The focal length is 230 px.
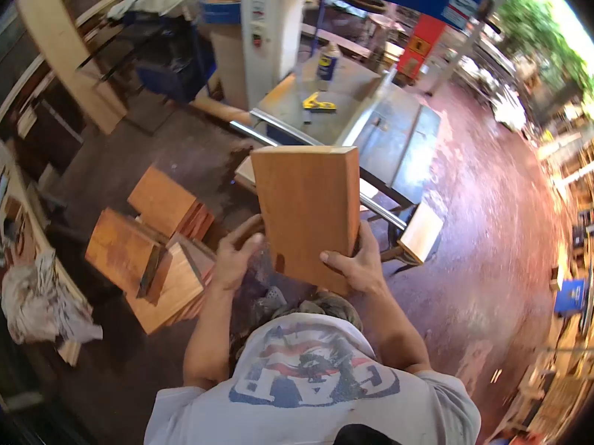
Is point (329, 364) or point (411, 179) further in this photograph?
point (411, 179)

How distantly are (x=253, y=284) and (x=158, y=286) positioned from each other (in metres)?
0.75

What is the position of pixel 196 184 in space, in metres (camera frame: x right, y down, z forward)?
(-0.719, -0.268, 1.511)

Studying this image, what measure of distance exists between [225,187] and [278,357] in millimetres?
1394

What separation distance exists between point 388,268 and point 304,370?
1292 mm

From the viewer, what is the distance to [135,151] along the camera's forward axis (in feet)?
4.94

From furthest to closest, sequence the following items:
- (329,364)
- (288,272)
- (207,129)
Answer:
(207,129), (288,272), (329,364)

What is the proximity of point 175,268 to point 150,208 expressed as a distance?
27.1cm

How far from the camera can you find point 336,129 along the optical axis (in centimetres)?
66.3

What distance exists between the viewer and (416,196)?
0.66m

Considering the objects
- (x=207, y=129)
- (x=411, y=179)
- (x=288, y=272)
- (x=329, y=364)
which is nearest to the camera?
(x=329, y=364)

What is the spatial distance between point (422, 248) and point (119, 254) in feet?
4.18

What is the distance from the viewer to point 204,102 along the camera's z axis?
1.47 metres

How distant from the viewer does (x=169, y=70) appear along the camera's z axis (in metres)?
1.31

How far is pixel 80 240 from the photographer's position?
153.6 centimetres

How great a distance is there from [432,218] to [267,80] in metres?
1.02

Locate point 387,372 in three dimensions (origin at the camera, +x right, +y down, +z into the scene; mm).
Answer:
(119, 195, 233)

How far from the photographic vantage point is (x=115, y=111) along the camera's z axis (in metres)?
1.38

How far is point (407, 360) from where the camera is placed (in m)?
0.34

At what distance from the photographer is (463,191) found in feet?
5.59

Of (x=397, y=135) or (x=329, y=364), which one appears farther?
(x=397, y=135)

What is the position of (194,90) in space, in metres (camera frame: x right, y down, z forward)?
(-0.781, -1.021, 1.416)
